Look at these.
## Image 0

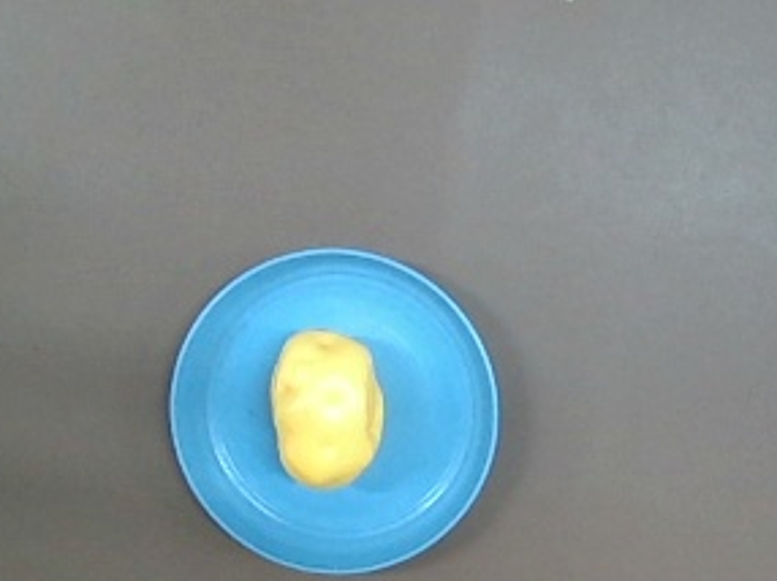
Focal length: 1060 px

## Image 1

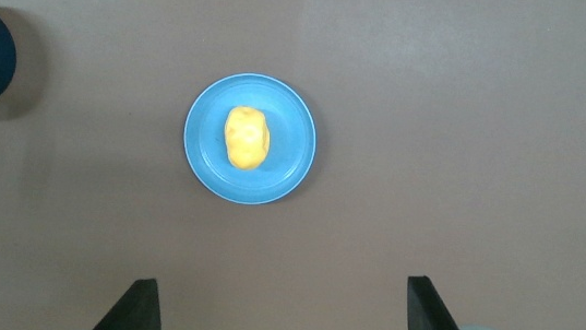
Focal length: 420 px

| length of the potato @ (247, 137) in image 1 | 9.2 centimetres. |
